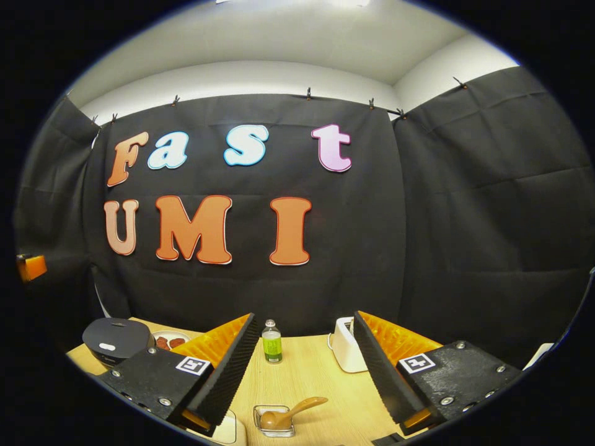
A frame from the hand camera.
depth at the white chopstick holder at [347, 347]:
0.439 meters.
measured distance the white chopstick holder at [347, 347] to the green bottle at [271, 341]:
0.238 meters.
larger camera distance pixel [165, 280] or the green bottle at [271, 341]:
Pixel [165, 280].
closer: pixel [351, 117] or pixel [277, 344]:
Pixel [277, 344].
3D dist pixel [351, 117] to pixel [406, 143]:
0.346 meters.
pixel [406, 143] distance to camera:
0.892 meters.
camera-to-pixel [412, 111] distance:
0.828 meters.
